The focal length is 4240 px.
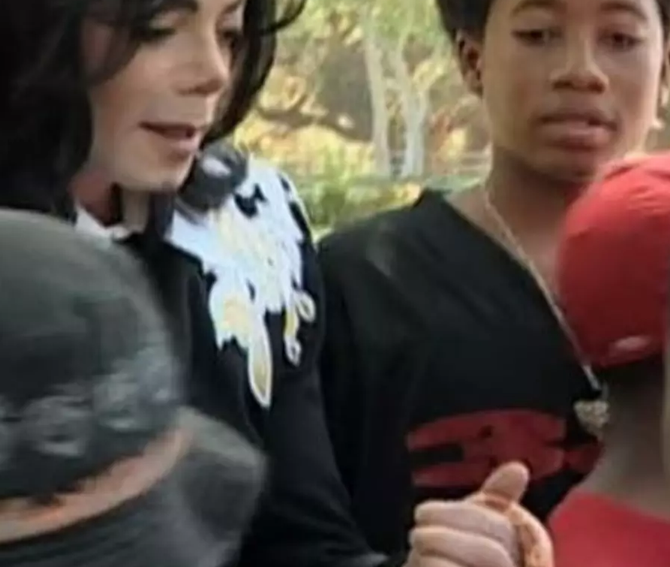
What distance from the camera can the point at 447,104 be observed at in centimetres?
2687

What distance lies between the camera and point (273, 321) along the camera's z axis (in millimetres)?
3911

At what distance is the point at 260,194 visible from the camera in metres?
4.06

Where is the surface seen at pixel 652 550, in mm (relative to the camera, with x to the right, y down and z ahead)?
(257, 216, 3436)

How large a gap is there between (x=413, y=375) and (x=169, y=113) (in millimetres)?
863

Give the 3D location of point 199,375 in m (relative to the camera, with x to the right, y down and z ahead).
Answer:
(-0.12, 0.08, 3.71)

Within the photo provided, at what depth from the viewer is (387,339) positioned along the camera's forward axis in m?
4.46

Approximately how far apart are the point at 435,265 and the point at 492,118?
0.26 meters

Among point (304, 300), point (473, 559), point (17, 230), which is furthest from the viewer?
point (304, 300)

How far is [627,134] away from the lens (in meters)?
4.65

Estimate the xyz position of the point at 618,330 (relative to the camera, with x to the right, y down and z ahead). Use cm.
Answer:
(24, 4, 366)

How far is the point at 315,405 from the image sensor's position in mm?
4012

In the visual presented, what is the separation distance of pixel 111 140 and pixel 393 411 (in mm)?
876

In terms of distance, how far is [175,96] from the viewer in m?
3.60

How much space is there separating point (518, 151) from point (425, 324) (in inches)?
10.4

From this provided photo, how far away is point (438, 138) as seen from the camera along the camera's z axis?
2666 cm

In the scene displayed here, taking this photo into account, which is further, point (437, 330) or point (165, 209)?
point (437, 330)

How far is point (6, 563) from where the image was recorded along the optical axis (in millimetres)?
2258

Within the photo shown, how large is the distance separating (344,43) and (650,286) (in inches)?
941

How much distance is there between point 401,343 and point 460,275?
4.4 inches

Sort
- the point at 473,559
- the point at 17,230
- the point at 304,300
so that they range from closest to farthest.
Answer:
the point at 17,230 → the point at 473,559 → the point at 304,300

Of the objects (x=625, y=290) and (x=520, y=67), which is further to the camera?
(x=520, y=67)

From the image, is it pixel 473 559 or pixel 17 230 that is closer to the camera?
pixel 17 230
